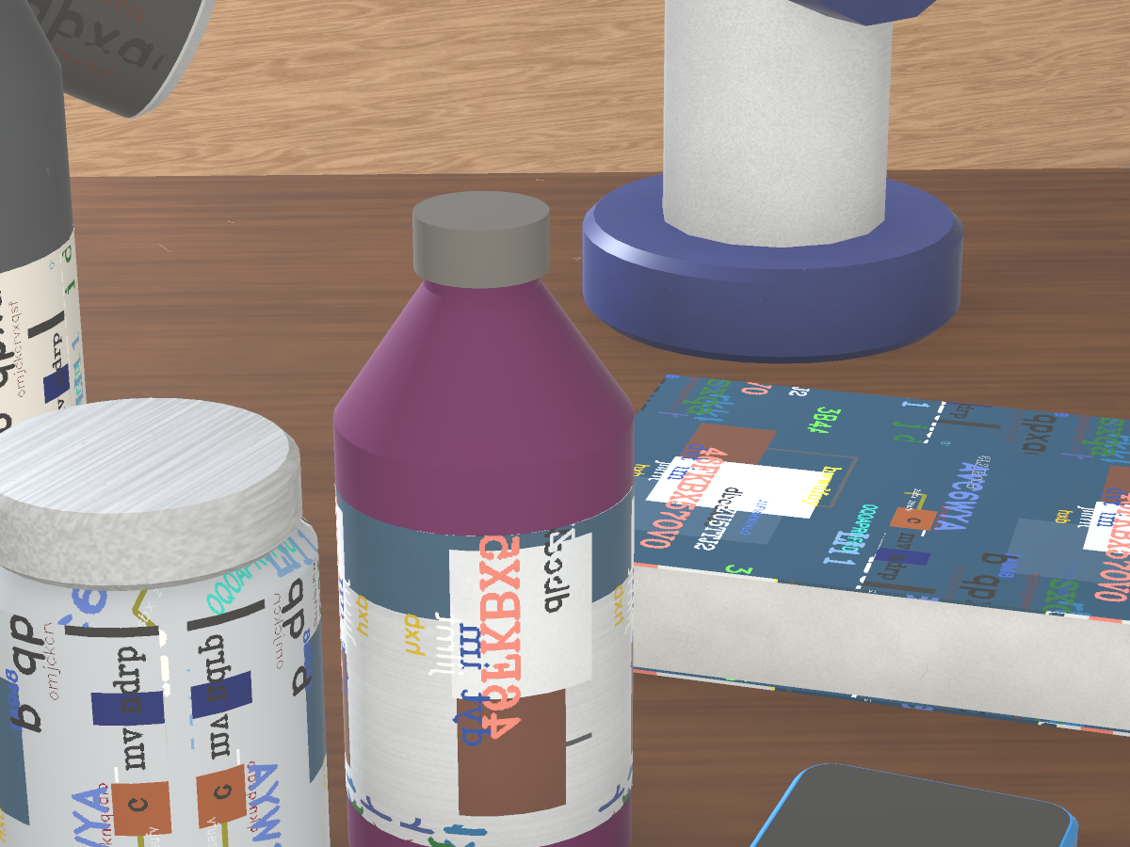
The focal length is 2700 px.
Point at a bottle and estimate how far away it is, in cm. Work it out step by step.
Location: (486, 554)
Edges: (336, 519), (633, 519)
Apparent span = 633 − 336 = 297 px
Actual span ≈ 6.6 cm
Depth = focal length × actual span ÷ apparent span = 2700 × 6.6 ÷ 297 = 60.0 cm
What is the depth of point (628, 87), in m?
4.007
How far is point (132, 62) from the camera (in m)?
0.769
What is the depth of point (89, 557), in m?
0.475
